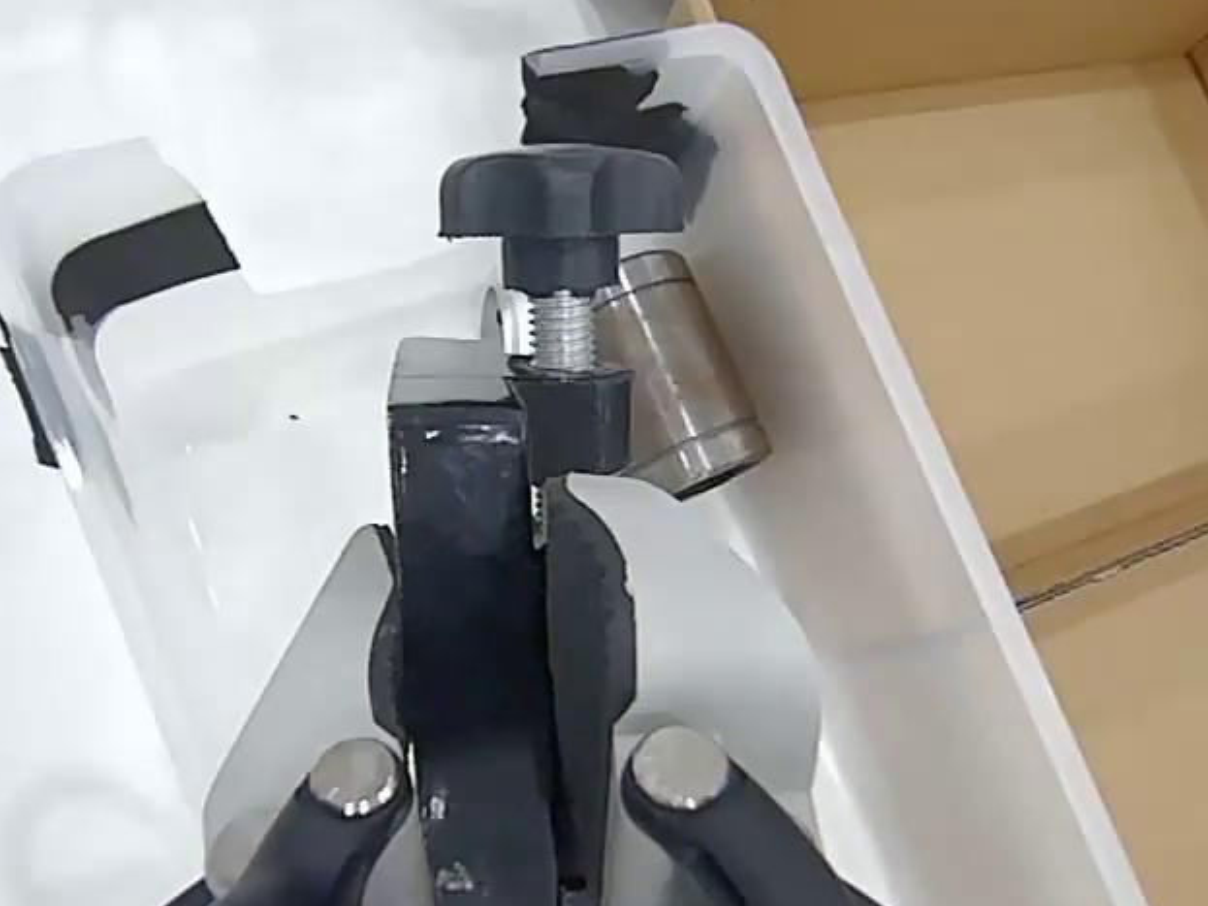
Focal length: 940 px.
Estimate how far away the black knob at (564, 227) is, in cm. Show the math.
Actual size: about 1.9 cm
Edges: (564, 146), (564, 288)
Apparent size = 288 - 146 = 142 px
Distance from the camera = focal length * actual size / apparent size = 940 * 1.9 / 142 = 12.6 cm
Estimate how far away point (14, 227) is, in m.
0.19
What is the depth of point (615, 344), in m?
0.27
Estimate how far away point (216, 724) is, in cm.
27.4
